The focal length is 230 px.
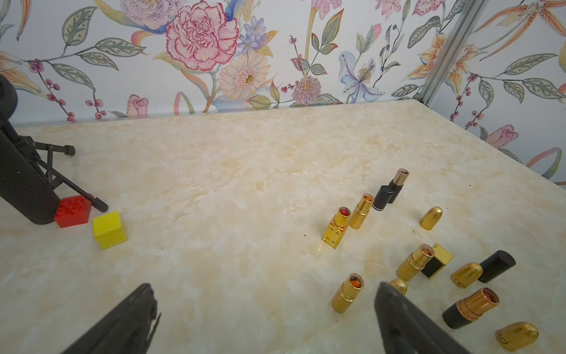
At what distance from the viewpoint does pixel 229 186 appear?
1.293 feet

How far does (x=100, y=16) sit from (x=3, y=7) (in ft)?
0.473

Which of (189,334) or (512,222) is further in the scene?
(512,222)

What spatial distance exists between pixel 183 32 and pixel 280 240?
17.78 inches

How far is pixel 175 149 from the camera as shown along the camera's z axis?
17.25 inches

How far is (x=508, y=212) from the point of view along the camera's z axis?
460 millimetres

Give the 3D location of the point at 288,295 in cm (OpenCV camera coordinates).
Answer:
(0.5, 13.4, 28.3)

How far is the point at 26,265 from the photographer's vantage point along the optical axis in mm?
250

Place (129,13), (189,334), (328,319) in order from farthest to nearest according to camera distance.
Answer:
(129,13) → (328,319) → (189,334)

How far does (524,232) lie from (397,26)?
0.542 meters

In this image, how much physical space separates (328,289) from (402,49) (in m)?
0.710

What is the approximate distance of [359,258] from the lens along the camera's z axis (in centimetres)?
33.8

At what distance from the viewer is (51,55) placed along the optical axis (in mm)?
401

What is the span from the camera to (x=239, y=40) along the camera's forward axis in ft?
1.688

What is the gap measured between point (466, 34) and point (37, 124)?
3.840 ft

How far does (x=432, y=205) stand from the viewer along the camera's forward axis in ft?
1.448

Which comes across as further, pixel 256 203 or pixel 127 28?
pixel 127 28

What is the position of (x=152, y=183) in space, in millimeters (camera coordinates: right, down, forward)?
(-225, 9, 370)

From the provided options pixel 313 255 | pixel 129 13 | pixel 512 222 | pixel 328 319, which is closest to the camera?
pixel 328 319

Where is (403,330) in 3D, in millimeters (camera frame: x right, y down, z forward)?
(41, 49, 83)

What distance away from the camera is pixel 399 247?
36.4cm

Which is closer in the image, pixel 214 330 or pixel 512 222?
pixel 214 330

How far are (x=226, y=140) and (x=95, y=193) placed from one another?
24.9 centimetres
